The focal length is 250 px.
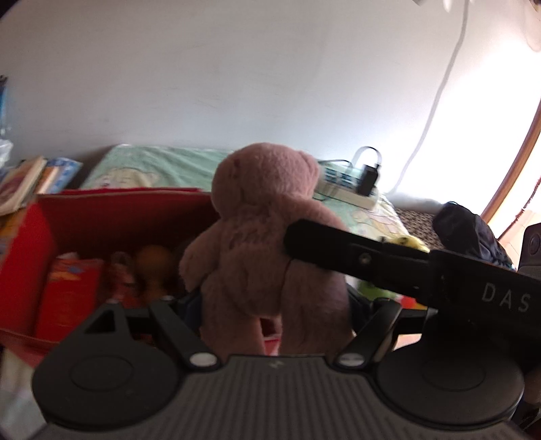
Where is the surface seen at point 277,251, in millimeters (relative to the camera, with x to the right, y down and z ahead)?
(-1, 12, 116)

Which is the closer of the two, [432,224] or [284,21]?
[284,21]

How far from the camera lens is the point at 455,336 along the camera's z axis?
6.3cm

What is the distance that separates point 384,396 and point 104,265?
0.33 metres

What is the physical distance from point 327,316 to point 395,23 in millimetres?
739

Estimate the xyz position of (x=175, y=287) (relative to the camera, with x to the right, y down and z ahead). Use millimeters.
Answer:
(-136, 83, 305)

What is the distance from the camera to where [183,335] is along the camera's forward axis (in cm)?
7.0

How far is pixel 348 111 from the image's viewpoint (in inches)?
25.09

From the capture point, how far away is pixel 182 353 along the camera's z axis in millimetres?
61

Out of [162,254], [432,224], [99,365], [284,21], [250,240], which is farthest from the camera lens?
[432,224]

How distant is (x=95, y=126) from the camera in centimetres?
51.5

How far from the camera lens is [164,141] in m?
0.60

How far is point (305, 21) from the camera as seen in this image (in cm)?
45.3

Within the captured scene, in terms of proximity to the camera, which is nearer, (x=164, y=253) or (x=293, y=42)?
(x=164, y=253)

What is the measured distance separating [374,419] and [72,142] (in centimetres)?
83.5

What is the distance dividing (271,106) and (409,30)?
468mm

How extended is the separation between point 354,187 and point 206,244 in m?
0.52

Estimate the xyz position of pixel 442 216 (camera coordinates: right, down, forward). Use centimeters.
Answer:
(65.4, -3.5, 86.0)

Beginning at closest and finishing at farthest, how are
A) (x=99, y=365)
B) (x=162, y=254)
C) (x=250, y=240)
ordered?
(x=99, y=365) < (x=250, y=240) < (x=162, y=254)

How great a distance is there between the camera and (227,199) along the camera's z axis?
13.3 centimetres

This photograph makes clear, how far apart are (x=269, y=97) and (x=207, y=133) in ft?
0.61

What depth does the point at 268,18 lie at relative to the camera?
439 millimetres

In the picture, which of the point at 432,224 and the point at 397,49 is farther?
the point at 432,224
